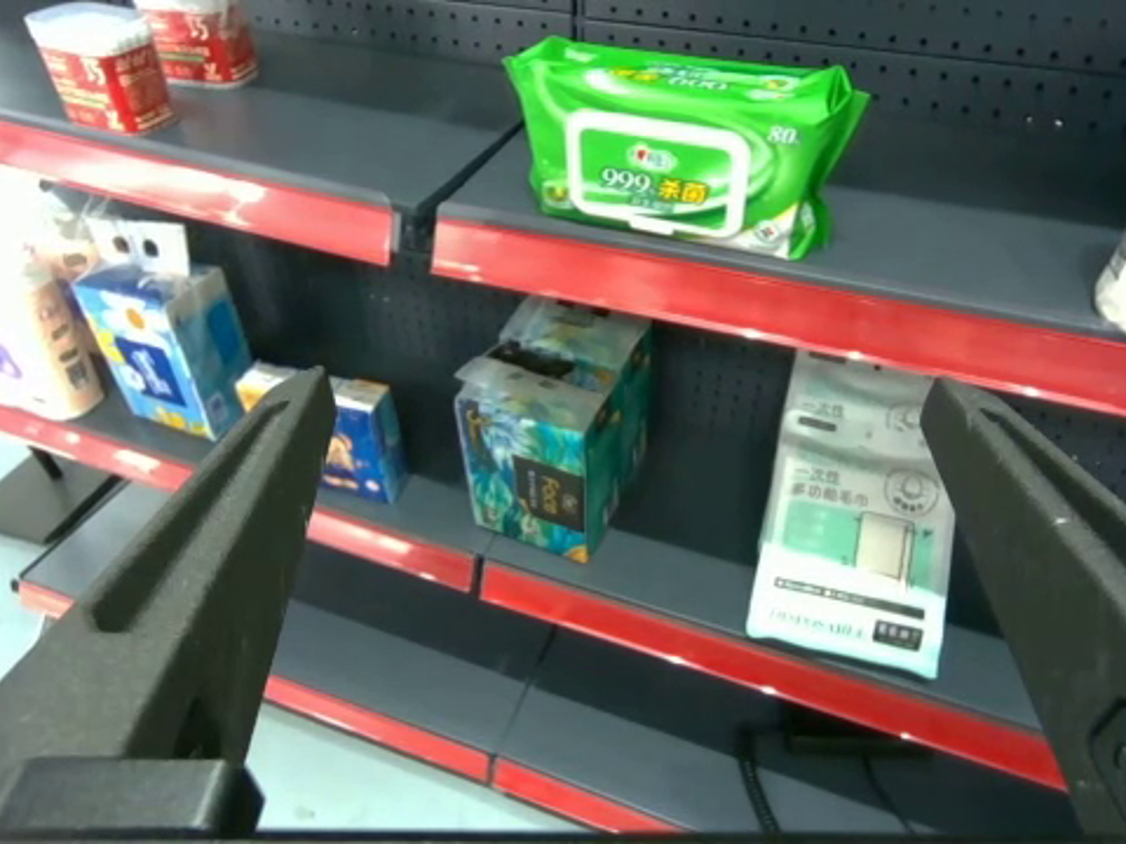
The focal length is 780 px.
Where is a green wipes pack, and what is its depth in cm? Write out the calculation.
Position in the image: (683, 141)
Edge pixels: (526, 133), (834, 165)
Apparent size = sqrt((834 - 526)^2 + (165 - 133)^2) = 310 px
True size: about 18.9 cm
Distance = focal length * true size / apparent size = 780 * 18.9 / 310 = 47.6 cm
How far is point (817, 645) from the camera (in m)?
0.703
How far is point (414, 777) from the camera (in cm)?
106.6
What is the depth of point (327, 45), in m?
0.771
